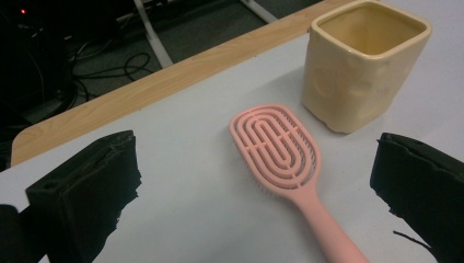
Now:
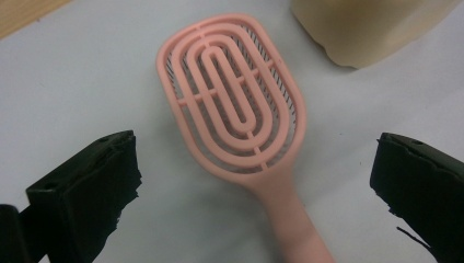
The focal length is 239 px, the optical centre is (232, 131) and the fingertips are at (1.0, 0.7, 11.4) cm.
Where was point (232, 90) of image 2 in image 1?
[275, 142]
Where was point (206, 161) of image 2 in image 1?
[264, 180]
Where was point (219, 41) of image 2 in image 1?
[264, 117]
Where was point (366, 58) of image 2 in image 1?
[350, 126]
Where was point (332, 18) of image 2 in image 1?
[328, 105]
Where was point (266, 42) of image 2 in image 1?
[292, 117]
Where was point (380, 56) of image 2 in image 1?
[358, 125]
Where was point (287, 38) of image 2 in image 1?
[301, 118]
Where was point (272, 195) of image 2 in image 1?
[306, 203]
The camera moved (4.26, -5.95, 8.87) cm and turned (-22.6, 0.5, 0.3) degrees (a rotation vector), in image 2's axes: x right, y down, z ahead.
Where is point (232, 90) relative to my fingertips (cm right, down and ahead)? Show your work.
Match in image 1: (275, 142)
Lens distortion: small
Without the rotation = (275, 142) rotated by (22.6, -0.5, -0.3) degrees = (275, 44)
Disparity in y = 44 - 90 = -46 px
Pixels from centre = 44 - 131 = -87 px
Depth = (focal length * move down - pixels from centre * move ahead) / disparity = (239 * (-5.95) - (-87) * 8.87) / (-46) = (-1422.05 - (-771.69)) / (-46) = -650.36 / (-46) = 14.1 cm
Right of the camera = (x - centre x) * depth / focal length = (232 - 232) * 14.1 / 239 = 0.0 cm
Down from the camera = (y - centre y) * depth / focal length = (90 - 131) * 14.1 / 239 = -2.4 cm
Offset = (right, down, depth) - fingertips = (0.0, -2.4, 14.1) - (1.0, 0.7, 11.4) = (-1.0, -3.1, 2.7) cm
Between the fingers? no
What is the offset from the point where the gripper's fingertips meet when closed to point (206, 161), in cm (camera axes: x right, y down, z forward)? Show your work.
Match in image 1: (264, 180)
Lens distortion: small
Without the rotation = (264, 180) rotated by (22.6, -0.5, -0.3) degrees = (262, 84)
Disparity in y = 84 - 161 = -77 px
Pixels from centre = 84 - 131 = -47 px
Depth = (focal length * move down - pixels from centre * move ahead) / disparity = (239 * (-5.95) - (-47) * 8.87) / (-77) = (-1422.05 - (-416.89)) / (-77) = -1005.16 / (-77) = 13.1 cm
Right of the camera = (x - centre x) * depth / focal length = (206 - 232) * 13.1 / 239 = -1.4 cm
Down from the camera = (y - centre y) * depth / focal length = (161 - 131) * 13.1 / 239 = 1.6 cm
Offset = (right, down, depth) - fingertips = (-1.4, 1.6, 13.1) - (1.0, 0.7, 11.4) = (-2.4, 0.9, 1.7) cm
Between the fingers? maybe
